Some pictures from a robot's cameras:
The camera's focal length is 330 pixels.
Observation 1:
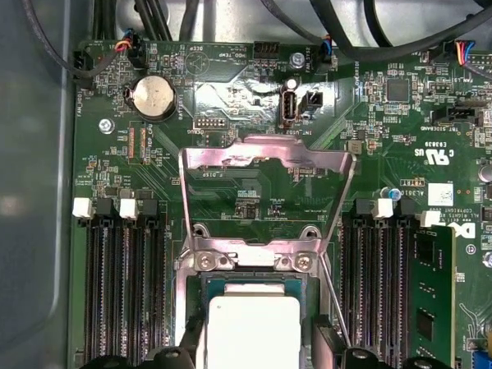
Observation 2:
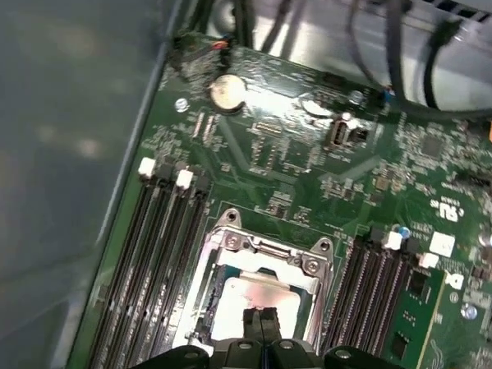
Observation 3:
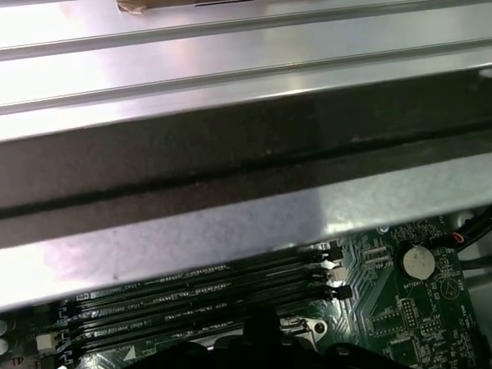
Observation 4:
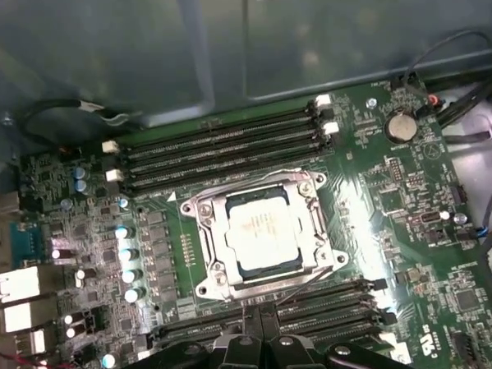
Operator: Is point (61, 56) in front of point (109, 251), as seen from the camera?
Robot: yes
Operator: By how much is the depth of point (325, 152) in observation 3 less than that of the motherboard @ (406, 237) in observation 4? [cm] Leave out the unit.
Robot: 18.1
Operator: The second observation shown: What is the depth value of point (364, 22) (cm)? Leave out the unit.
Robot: 20.8
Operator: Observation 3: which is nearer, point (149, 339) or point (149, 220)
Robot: point (149, 220)
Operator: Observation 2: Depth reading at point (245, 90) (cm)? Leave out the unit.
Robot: 18.3
